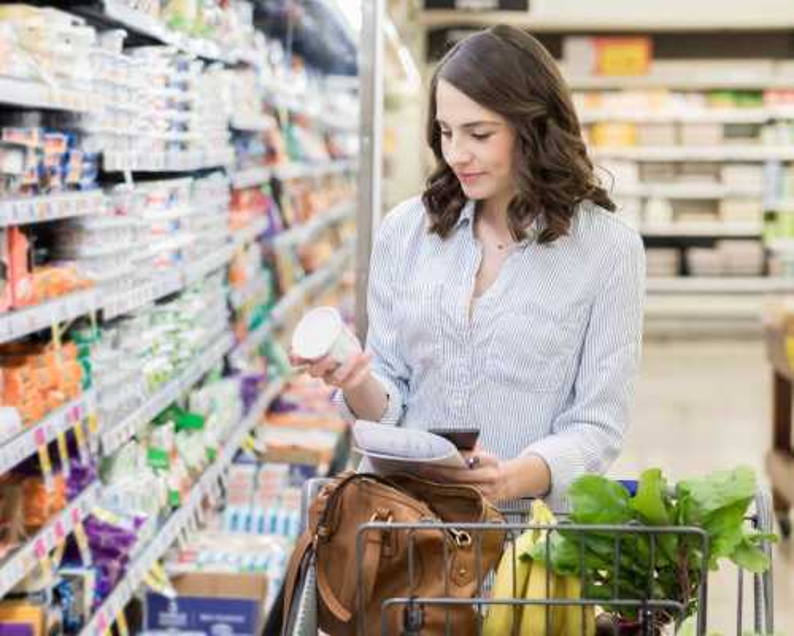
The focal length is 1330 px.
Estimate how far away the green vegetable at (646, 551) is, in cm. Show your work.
Endpoints: (534, 548), (768, 545)
Actual size ≈ 28.5 cm
Size in the image = √((768 − 534)² + (548 − 545)²) = 234 px
Distance from the camera = focal length × actual size / size in the image = 1330 × 28.5 / 234 = 162.0 cm
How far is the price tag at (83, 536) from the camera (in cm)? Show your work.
Endpoints: (84, 515), (87, 566)
Actual size ≈ 12.4 cm
Size in the image = √((87 − 84)² + (566 − 515)²) = 51 px
Distance from the camera = focal length × actual size / size in the image = 1330 × 12.4 / 51 = 323.4 cm
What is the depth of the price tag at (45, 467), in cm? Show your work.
Endpoints: (41, 445), (50, 490)
Actual size ≈ 10.1 cm
Size in the image = √((50 − 41)² + (490 − 445)²) = 46 px
Distance from the camera = focal length × actual size / size in the image = 1330 × 10.1 / 46 = 292.0 cm
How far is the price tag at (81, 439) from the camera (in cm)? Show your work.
Endpoints: (79, 421), (85, 462)
Actual size ≈ 9.8 cm
Size in the image = √((85 − 79)² + (462 − 421)²) = 41 px
Distance from the camera = focal length × actual size / size in the image = 1330 × 9.8 / 41 = 317.9 cm
